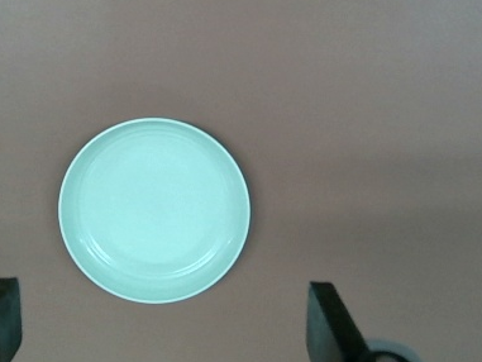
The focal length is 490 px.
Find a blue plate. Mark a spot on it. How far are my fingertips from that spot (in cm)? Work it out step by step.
Where the fingertips would meet: at (168, 293), depth: about 16.4 cm
Blue plate: at (153, 195), depth: about 52.6 cm
Ahead = object depth - fingertip depth = 52.6 - 16.4 = 36.2 cm
Right of the fingertips: about -3.9 cm
Down from the fingertips: about 2.7 cm
Straight-line distance = sqrt(ahead^2 + right^2 + down^2) = sqrt(36.2^2 + (-3.9)^2 + 2.7^2) = 36.5 cm
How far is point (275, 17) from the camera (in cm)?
50.9
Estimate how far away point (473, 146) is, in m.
0.523
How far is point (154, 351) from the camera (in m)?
0.552
